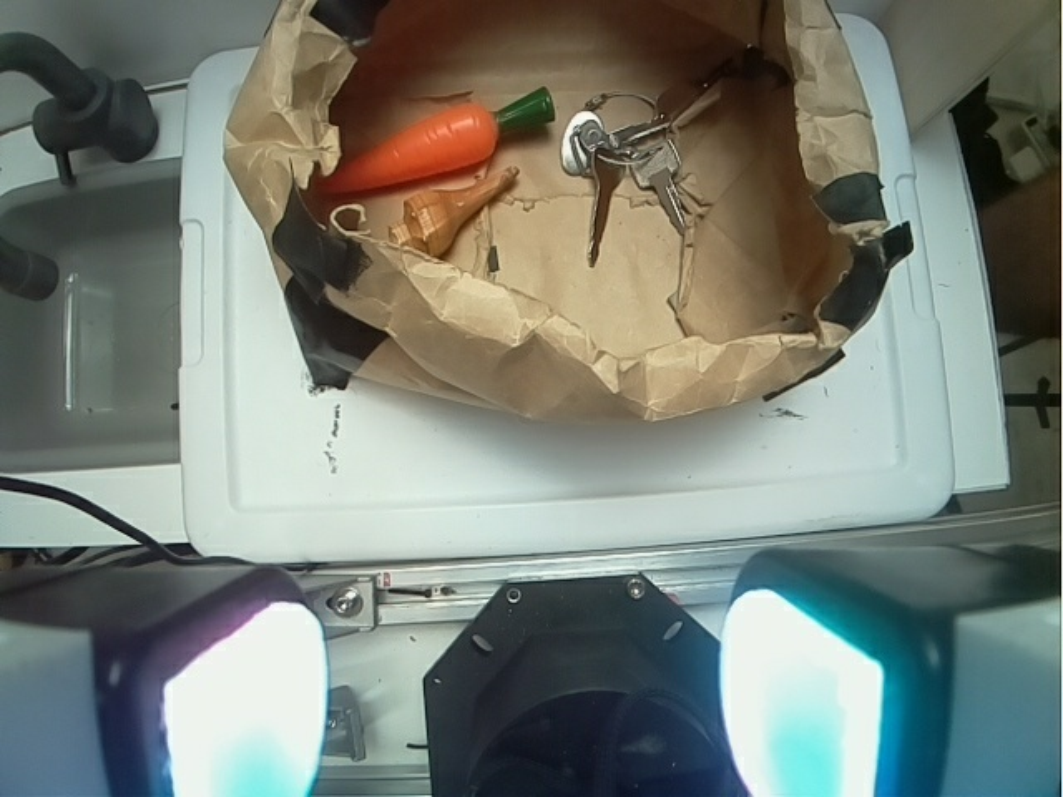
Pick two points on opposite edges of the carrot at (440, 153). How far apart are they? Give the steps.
Actual size ≈ 3.0 cm
Opposite edges: (429, 118), (447, 175)
Size in pixels = √((447 - 429)² + (175 - 118)²) = 60 px
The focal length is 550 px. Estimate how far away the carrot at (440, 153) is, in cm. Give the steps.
Depth = focal length · actual size / size in pixels = 550 · 3.0 / 60 = 27.5 cm
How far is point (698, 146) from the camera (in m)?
0.290
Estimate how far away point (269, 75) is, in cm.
19.8
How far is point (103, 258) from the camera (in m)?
0.302
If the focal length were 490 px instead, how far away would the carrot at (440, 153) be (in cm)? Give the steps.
Depth = focal length · actual size / size in pixels = 490 · 3.0 / 60 = 24.5 cm
